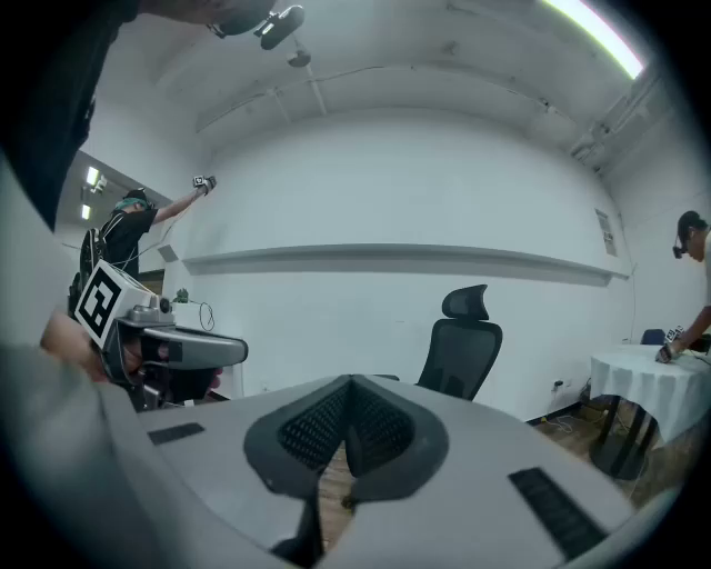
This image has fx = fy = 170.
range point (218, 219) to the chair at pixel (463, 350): 2082 mm.
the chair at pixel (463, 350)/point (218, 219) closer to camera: The chair at pixel (463, 350).
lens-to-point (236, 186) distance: 1260 mm.
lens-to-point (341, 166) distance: 1117 mm.
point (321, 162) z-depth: 1147 mm.
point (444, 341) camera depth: 862 mm.
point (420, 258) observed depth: 1111 mm.
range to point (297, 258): 1231 mm.
